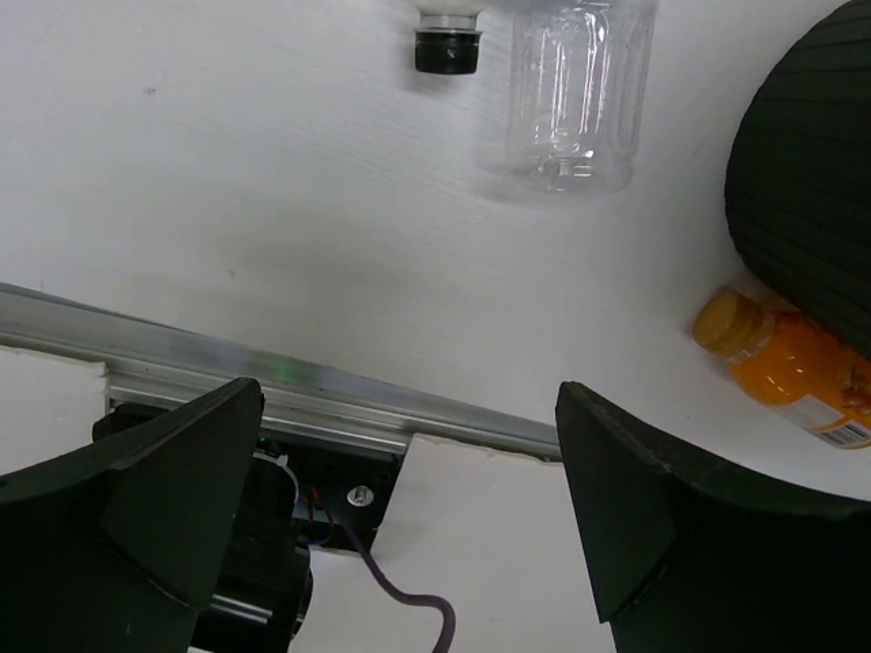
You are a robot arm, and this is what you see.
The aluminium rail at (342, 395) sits twenty-three centimetres from the gripper's fingertips.
